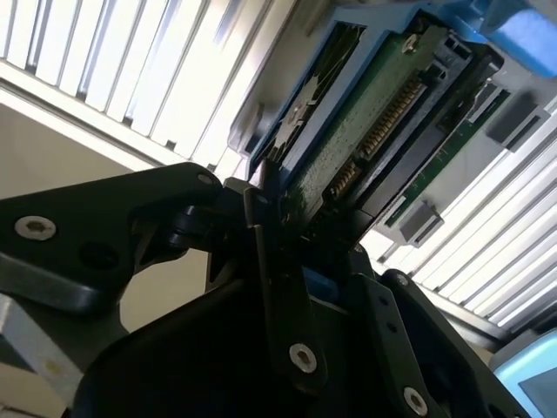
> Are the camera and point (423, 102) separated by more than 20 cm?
no
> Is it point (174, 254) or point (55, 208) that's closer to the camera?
Looks like point (55, 208).
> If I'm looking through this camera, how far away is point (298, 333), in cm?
The camera is 7.2 cm from point (298, 333).
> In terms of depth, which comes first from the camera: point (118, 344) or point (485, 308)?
Should be point (118, 344).
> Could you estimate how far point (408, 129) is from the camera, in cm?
Approximately 10.1 cm.
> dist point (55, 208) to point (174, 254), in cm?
It's about 4.0 cm.
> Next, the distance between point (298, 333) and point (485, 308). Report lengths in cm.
They're about 40.8 cm apart.
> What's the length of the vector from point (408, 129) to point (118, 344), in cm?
Best guess: 9.1 cm.
